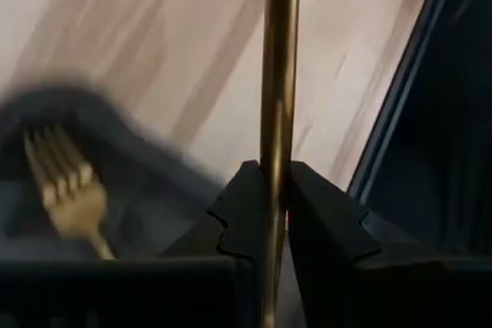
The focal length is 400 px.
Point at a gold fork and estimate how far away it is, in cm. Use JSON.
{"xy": [67, 180], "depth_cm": 17.1}
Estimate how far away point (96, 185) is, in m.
0.178
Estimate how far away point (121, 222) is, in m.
0.217
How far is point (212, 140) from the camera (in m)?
0.245
